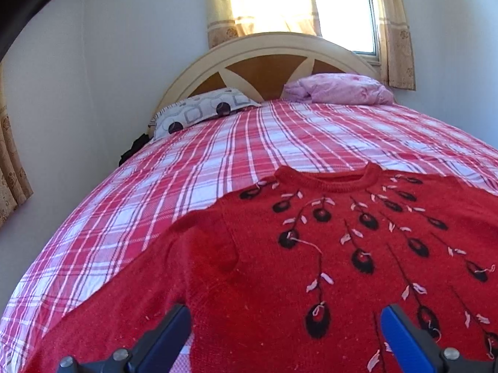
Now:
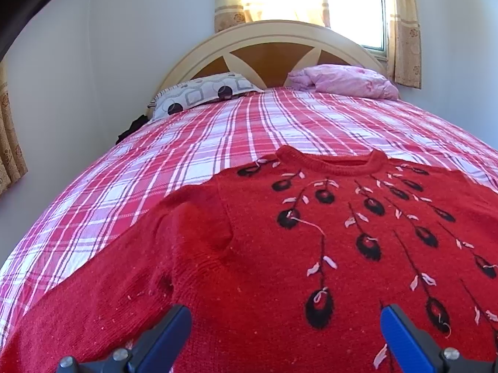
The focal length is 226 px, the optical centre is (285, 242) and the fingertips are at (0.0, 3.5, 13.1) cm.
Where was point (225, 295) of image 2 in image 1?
[234, 312]
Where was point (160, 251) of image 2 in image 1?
[173, 275]
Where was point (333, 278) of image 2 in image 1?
[329, 293]
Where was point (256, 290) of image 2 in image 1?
[261, 307]
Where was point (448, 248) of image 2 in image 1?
[439, 257]
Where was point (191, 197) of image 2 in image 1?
[197, 222]
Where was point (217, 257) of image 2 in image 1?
[225, 278]
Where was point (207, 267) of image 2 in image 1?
[216, 289]
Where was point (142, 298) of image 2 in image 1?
[159, 318]
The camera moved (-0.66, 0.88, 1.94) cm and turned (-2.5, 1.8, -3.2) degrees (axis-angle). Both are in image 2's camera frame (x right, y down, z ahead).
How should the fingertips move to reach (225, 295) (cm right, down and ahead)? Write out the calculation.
Match in image 1: (234, 312)
Lens distortion: small
Corrected for the turn = (234, 312) rotated by (2.5, -1.8, 3.2) degrees = (224, 299)
Parallax in y = 299 − 295 = 4 px, too small to triangulate
Estimated depth ≈ 14.3 cm
Right of the camera ≈ -3.9 cm
Down from the camera ≈ 3.5 cm
From the fingertips = (right, down, depth) − fingertips = (-3.9, 3.5, 14.3) − (0.0, 3.5, 13.1) = (-3.9, 0.0, 1.2) cm
Between the fingers? maybe
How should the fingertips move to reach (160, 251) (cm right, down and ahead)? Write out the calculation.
Match in image 1: (173, 275)
Lens distortion: too large to triangulate
Estimated depth ≈ 18.0 cm
Right of the camera ≈ -11.1 cm
Down from the camera ≈ 0.9 cm
From the fingertips = (right, down, depth) − fingertips = (-11.1, 0.9, 18.0) − (0.0, 3.5, 13.1) = (-11.1, -2.6, 4.9) cm
Between the fingers? no
